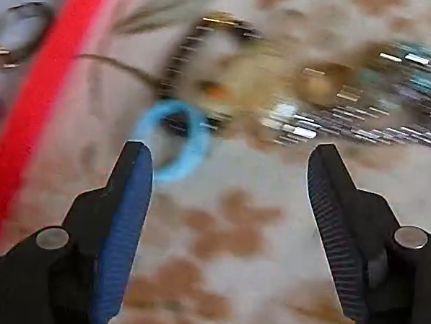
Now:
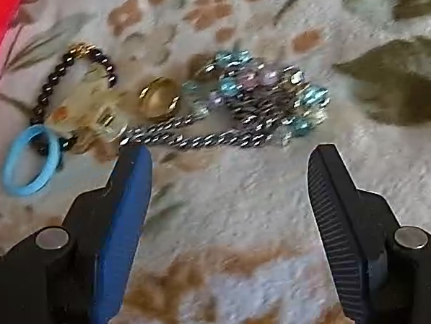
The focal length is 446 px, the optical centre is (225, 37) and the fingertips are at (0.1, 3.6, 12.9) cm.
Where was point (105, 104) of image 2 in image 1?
[272, 85]
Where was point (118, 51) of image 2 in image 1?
[269, 27]
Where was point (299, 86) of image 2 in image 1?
out of view
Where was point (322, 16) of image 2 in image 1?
out of view
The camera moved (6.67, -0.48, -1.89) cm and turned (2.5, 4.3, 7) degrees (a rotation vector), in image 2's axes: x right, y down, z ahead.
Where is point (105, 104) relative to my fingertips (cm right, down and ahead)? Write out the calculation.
Same point in image 1: (272, 85)
Lens distortion: small
Without the rotation = (272, 85) rotated by (-2.5, -4.3, -7) degrees = (245, 100)
Disparity in x = 245 − 105 = 140 px
Pixels from centre = 245 − 225 = 20 px
Depth = (focal length × move right − pixels from centre × move ahead) ÷ disparity = (446 × 6.67 − 20 × (-1.89)) ÷ 140 = (2974.82 − (-37.8)) ÷ 140 = 3012.62 ÷ 140 = 21.5 cm
Right of the camera ≈ -6.0 cm
Down from the camera ≈ 3.3 cm
Offset = (right, down, depth) − fingertips = (-6.0, 3.3, 21.5) − (0.1, 3.6, 12.9) = (-6.1, -0.3, 8.6) cm
Between the fingers? no
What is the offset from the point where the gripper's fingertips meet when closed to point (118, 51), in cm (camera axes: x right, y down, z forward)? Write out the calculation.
Same point in image 1: (269, 27)
Lens distortion: small
Without the rotation = (269, 27) rotated by (-2.5, -4.3, -7) degrees = (235, 43)
Disparity in x = 235 − 118 = 117 px
Pixels from centre = 235 − 225 = 10 px
Depth = (focal length × move right − pixels from centre × move ahead) ÷ disparity = (446 × 6.67 − 10 × (-1.89)) ÷ 117 = (2974.82 − (-18.9)) ÷ 117 = 2993.72 ÷ 117 = 25.6 cm
Right of the camera = (x − centre x) × depth ÷ focal length = (118 − 225) × 25.6 ÷ 446 = -6.1 cm
Down from the camera = (y − centre y) × depth ÷ focal length = (51 − 37) × 25.6 ÷ 446 = 0.8 cm
Offset = (right, down, depth) − fingertips = (-6.1, 0.8, 25.6) − (0.1, 3.6, 12.9) = (-6.2, -2.8, 12.7) cm
Between the fingers? no
